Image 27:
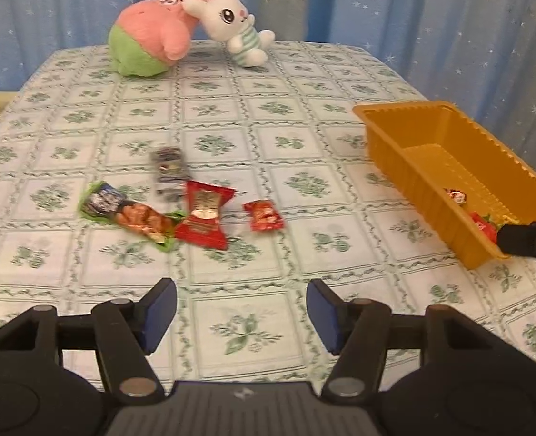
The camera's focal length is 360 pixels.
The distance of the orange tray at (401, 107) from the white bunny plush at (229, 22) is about 330 mm.
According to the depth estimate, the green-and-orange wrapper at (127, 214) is 315 mm from the camera.
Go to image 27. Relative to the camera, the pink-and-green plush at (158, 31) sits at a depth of 499 mm.
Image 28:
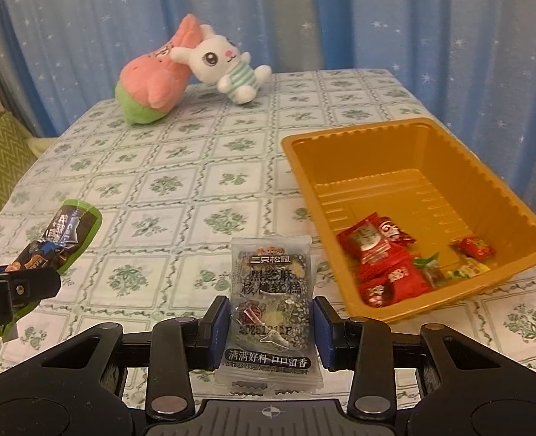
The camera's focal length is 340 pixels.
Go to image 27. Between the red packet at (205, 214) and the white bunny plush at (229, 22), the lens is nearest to the red packet.
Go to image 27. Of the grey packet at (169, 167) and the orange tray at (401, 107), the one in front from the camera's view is the grey packet.
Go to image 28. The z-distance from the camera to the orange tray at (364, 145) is 421 mm.
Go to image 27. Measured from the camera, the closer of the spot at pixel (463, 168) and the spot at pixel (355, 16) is the spot at pixel (463, 168).
